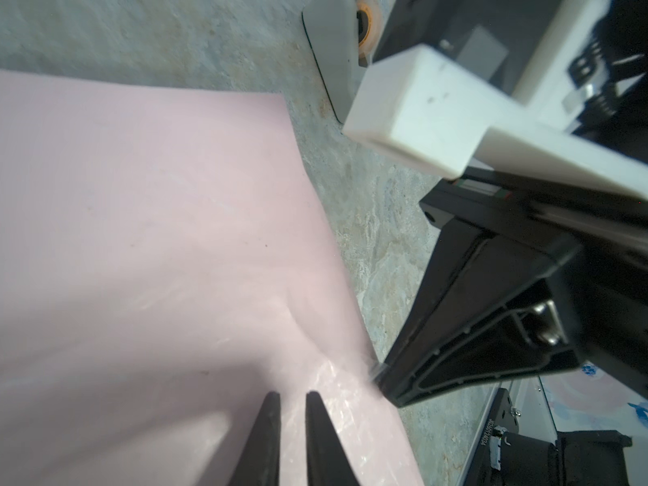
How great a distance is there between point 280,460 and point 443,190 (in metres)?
0.132

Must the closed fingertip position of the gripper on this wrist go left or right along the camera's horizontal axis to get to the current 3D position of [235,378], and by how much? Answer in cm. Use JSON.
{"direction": "left", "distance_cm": 1.9}

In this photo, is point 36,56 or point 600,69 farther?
point 36,56

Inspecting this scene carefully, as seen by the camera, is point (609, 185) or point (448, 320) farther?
point (448, 320)

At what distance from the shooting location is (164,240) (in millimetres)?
80

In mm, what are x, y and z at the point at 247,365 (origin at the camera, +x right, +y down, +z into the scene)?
(-27, 39, 91)

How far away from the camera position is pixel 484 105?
2.85 inches

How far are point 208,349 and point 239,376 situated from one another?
0.015m

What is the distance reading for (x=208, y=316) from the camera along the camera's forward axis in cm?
8.5

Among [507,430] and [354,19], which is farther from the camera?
[507,430]

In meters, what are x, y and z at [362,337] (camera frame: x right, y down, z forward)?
(0.017, 0.042, 0.130)

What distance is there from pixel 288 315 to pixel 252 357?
0.066ft

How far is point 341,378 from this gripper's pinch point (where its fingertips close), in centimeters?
3.1

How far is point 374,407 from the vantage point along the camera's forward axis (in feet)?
0.415

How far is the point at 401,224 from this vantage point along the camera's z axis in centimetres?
35.2

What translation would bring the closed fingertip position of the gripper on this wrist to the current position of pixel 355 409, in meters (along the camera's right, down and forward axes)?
(0.024, 0.015, 0.027)

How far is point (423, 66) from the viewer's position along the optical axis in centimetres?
6.5

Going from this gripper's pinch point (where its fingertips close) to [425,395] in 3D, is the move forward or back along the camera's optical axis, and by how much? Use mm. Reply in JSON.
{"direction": "forward", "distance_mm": 36}

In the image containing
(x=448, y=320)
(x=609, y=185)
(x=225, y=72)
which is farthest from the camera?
(x=225, y=72)

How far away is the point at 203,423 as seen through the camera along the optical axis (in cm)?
7.8

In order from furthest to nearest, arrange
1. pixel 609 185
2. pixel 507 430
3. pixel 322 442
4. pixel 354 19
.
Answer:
pixel 507 430
pixel 354 19
pixel 609 185
pixel 322 442

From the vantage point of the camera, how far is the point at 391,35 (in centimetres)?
8.0

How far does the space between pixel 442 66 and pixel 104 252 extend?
0.315ft

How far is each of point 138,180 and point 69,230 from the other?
0.022m

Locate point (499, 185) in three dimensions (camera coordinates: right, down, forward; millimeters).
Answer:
(75, -23, 127)

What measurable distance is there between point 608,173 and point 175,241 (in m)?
0.127

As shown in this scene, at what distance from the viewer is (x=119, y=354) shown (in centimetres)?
6.7
